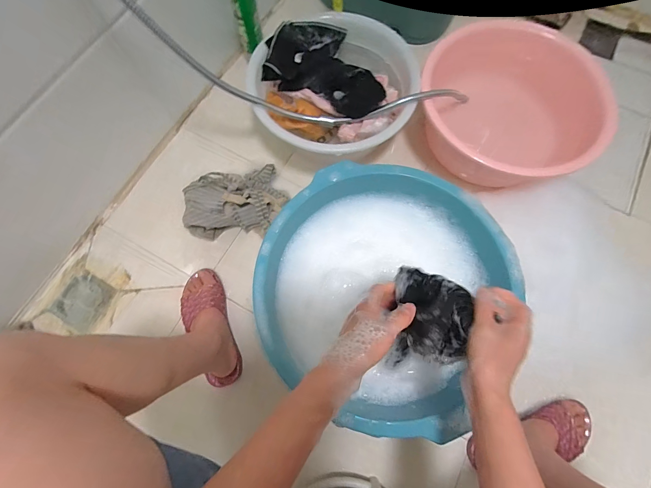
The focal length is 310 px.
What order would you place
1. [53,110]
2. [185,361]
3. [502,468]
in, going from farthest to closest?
1. [53,110]
2. [185,361]
3. [502,468]

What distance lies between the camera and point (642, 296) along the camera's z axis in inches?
23.39

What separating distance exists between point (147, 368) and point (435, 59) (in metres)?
0.72

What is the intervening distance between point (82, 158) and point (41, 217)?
13.5 centimetres

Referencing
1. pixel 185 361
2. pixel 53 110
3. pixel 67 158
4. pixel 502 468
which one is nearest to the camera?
pixel 502 468

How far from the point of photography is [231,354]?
0.56 meters

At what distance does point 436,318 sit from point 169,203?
0.62 metres

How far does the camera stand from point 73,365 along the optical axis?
0.26 m

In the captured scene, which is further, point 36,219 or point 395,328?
point 36,219

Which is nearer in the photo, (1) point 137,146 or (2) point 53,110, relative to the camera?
(2) point 53,110

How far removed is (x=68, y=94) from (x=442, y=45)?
2.346ft

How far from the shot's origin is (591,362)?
1.910ft

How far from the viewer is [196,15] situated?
0.66 m

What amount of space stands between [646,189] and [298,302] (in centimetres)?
79.8

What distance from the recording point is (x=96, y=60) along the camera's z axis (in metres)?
0.53

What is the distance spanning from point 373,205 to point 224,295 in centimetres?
34.8

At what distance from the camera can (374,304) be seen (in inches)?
13.25

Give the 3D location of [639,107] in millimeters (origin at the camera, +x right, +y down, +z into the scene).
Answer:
(752, -328, 734)

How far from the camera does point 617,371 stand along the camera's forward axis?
576 mm

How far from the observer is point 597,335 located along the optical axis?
1.930ft

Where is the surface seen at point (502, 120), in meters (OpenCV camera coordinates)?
(0.404, -0.281, 0.698)

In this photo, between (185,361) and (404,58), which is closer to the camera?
(185,361)

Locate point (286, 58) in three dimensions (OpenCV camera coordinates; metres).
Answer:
(-0.079, -0.379, 0.624)
